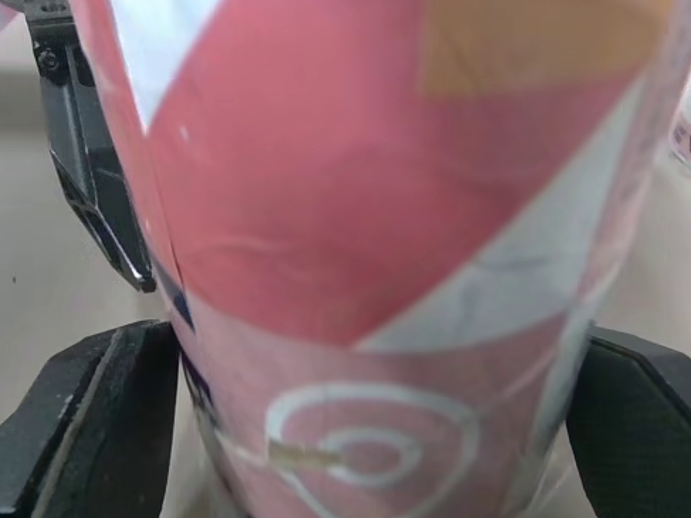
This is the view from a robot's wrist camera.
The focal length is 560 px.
Give me the range from the camera to pixel (x=125, y=307). Answer: 0.136 meters
From the camera, how far is pixel (x=124, y=413)? Answer: 0.065 meters
If I'm looking through this camera, how far away is pixel (x=236, y=474)? Answer: 0.074 meters
